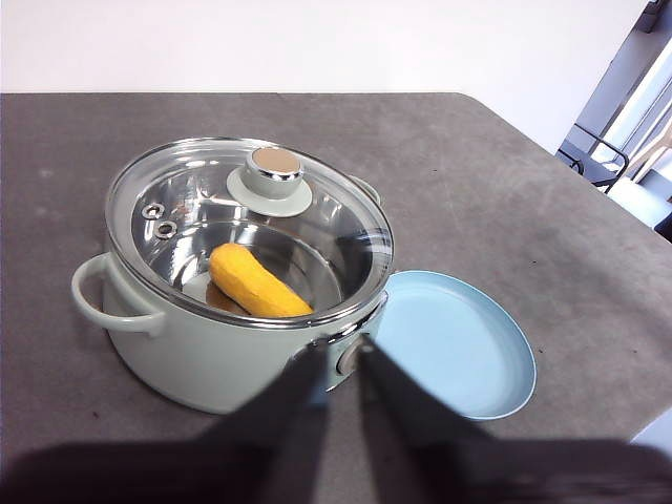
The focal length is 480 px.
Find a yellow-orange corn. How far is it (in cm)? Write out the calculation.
Position in the image: (257, 282)
Edge pixels: (240, 306), (270, 272)
Apparent span = sqrt((270 - 240)^2 + (306 - 272)^2) = 45 px
Actual span: about 3.9 cm
Distance = focal length * actual span / apparent span = 480 * 3.9 / 45 = 41.6 cm
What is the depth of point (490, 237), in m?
0.743
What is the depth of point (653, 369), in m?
0.614
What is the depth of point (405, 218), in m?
0.718
